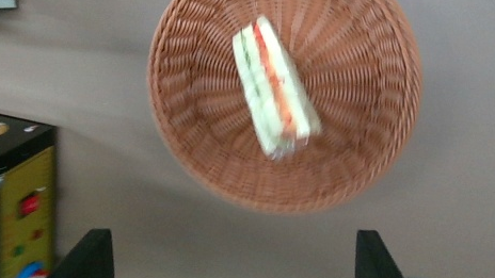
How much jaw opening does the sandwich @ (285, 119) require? 5.6 centimeters
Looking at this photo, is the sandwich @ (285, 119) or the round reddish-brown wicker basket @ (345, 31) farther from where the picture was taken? the round reddish-brown wicker basket
